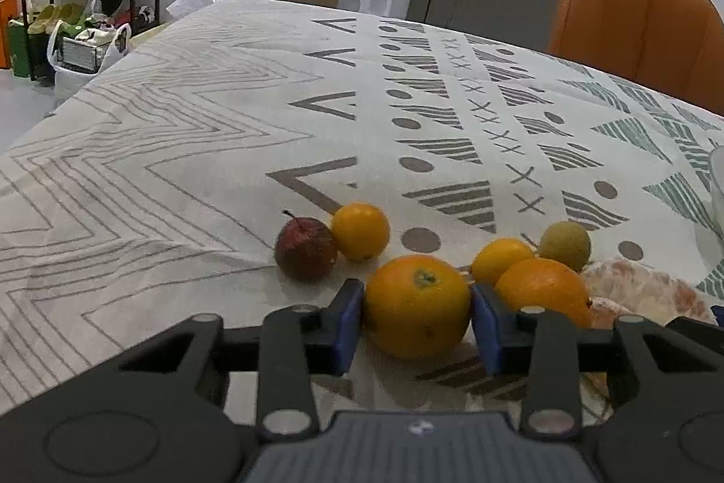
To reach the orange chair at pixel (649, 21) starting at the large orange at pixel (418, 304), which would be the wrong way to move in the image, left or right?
left
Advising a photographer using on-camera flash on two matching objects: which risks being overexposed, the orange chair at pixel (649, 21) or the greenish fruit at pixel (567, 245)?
the greenish fruit
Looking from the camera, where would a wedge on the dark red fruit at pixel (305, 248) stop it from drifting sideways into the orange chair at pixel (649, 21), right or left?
right
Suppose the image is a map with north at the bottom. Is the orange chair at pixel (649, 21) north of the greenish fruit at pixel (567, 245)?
no
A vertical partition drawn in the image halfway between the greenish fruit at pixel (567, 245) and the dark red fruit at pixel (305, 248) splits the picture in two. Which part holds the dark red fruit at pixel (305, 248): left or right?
left
